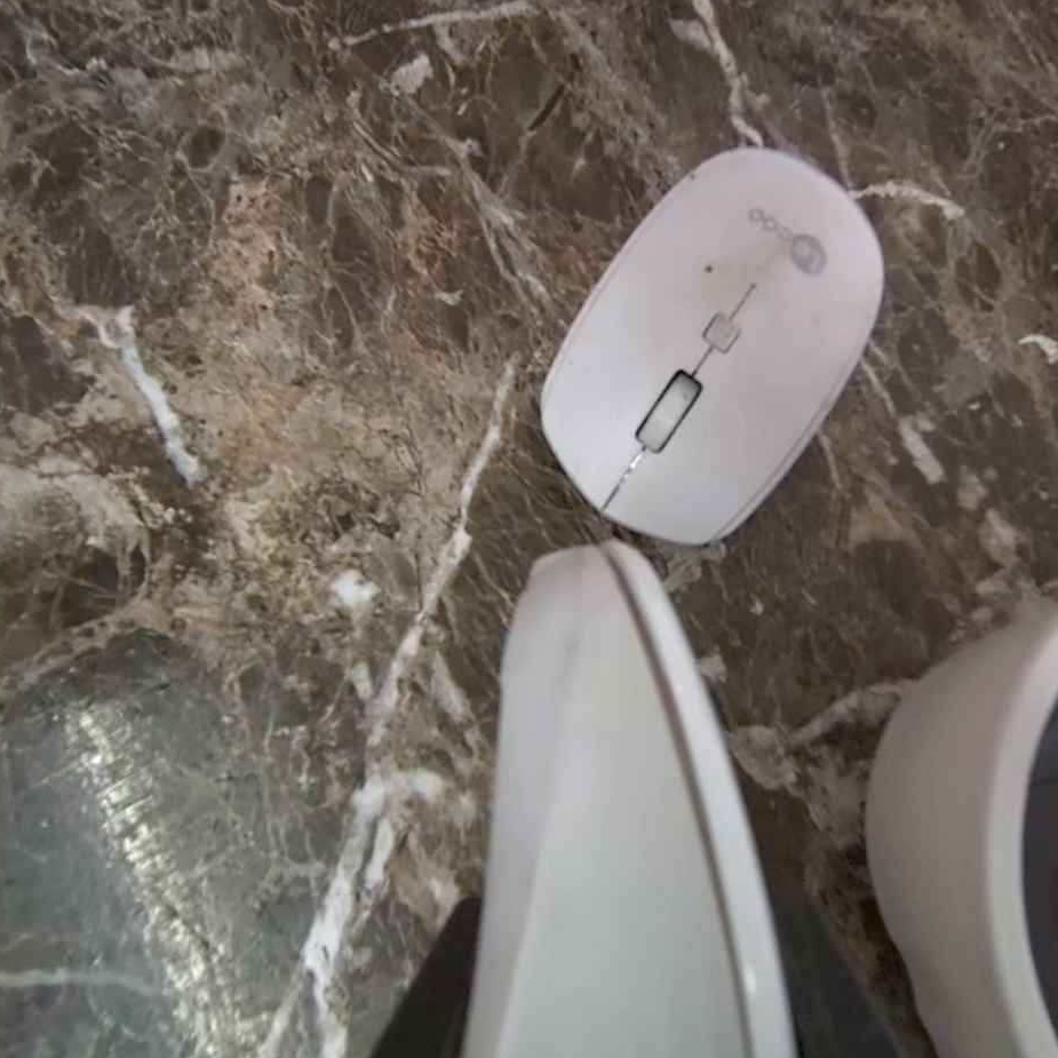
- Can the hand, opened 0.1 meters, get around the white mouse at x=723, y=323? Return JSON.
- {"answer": true}
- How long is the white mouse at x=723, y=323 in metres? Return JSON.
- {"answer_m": 0.092}
